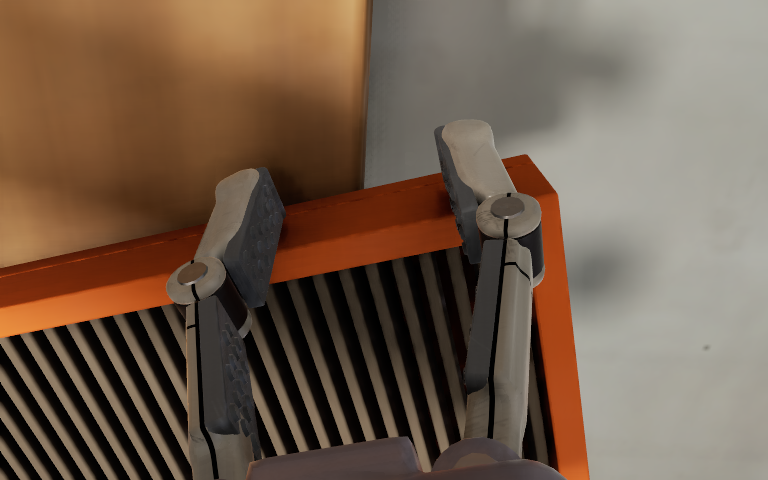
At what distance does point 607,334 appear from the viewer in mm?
1224

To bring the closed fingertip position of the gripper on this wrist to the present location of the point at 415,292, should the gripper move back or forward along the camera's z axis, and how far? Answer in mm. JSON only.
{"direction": "forward", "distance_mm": 21}

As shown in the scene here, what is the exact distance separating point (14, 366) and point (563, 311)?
15.6cm

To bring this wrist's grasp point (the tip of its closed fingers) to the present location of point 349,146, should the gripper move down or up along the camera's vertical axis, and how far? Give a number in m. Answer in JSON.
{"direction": "up", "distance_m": 0.019}

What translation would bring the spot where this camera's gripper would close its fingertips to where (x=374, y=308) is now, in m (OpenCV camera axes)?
(0.004, 0.029, 0.035)

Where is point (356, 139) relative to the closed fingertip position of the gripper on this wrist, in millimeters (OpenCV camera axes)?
(-1, -21, 29)

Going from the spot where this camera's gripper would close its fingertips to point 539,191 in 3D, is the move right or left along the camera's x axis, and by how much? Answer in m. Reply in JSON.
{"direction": "right", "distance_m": 0.044}

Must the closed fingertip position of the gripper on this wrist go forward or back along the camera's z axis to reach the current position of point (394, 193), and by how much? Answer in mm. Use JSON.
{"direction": "forward", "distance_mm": 23}

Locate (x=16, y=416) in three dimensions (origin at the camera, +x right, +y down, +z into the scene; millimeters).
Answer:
(-111, 53, 165)

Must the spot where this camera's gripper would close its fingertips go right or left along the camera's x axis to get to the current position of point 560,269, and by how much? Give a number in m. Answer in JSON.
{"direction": "right", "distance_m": 0.050}

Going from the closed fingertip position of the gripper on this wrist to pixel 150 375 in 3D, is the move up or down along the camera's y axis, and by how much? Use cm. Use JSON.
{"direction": "down", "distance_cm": 4.7}

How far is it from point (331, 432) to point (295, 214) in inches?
2.67

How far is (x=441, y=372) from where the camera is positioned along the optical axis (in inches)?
7.09

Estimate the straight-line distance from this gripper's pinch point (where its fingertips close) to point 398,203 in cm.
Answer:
1.9

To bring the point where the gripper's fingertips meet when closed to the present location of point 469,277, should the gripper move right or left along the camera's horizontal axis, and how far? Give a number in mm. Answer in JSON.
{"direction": "right", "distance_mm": 32}

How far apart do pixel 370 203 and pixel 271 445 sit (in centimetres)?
8.5

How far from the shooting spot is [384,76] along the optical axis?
100.1 centimetres

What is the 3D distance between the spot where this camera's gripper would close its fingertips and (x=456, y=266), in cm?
3.0

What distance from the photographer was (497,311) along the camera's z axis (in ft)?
0.27

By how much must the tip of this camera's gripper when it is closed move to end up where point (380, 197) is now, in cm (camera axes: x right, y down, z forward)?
(0.6, -0.3, 2.3)
